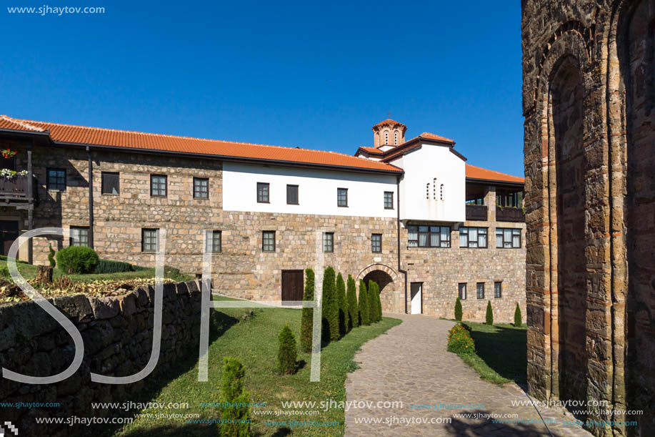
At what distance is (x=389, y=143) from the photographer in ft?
97.3

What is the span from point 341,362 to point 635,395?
592cm

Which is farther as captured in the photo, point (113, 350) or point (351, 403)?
point (351, 403)

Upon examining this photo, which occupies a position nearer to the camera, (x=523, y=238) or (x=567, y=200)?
(x=567, y=200)

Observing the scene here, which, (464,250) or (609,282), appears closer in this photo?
(609,282)

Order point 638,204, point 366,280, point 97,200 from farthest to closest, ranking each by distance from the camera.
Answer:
point 366,280, point 97,200, point 638,204

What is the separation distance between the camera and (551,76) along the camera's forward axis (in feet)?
22.1

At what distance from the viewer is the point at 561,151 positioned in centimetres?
674

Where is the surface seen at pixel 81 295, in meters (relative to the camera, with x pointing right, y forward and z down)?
(-3.23, 5.39, 1.01)

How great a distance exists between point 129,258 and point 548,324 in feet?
56.2

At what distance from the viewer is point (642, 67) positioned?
497 centimetres

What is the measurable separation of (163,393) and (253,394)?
4.80 ft

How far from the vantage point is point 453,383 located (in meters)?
8.14

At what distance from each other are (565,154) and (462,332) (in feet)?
21.5

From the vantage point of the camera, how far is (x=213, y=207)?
1991cm

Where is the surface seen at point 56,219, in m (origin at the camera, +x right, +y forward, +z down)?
(-11.36, 17.20, 0.06)

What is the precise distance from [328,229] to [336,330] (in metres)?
9.46

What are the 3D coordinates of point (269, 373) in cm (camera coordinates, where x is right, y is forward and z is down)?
(-118, 833, 315)

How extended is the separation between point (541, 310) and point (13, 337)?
23.5 ft

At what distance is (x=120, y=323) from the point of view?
6219 millimetres

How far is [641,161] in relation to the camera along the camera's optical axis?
4996mm

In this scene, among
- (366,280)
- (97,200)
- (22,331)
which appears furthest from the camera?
(366,280)

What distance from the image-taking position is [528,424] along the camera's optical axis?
588 centimetres
